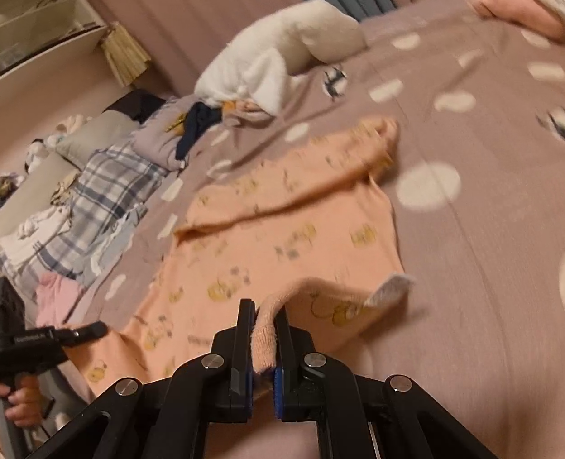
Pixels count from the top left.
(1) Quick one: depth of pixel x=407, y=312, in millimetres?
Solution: 160 mm
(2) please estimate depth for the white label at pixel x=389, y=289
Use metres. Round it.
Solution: 0.15 m
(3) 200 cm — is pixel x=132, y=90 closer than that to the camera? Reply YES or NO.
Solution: YES
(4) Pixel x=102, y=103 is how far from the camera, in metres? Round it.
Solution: 1.31 m
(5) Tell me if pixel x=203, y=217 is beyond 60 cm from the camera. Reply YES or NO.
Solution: NO
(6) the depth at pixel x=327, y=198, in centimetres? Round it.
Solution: 30 cm
